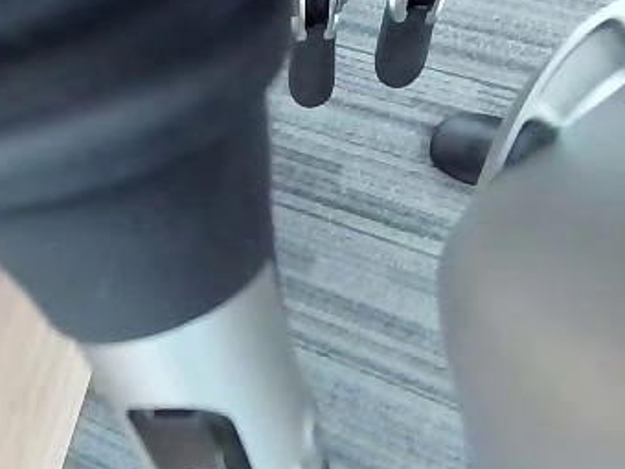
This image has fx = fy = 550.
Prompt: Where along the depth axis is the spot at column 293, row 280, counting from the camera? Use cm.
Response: 61.4 centimeters

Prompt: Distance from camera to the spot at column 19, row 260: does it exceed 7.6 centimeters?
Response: No

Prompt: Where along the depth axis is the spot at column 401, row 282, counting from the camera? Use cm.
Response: 59.9 centimeters

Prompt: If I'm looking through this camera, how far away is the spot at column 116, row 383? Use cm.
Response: 5.9 centimeters

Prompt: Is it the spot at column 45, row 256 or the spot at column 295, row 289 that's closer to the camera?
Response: The spot at column 45, row 256

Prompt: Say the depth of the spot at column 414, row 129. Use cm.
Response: 59.4 centimeters

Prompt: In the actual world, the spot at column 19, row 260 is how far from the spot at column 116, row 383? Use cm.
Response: 1.9 centimeters

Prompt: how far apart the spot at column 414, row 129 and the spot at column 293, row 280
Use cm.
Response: 20.1 centimeters

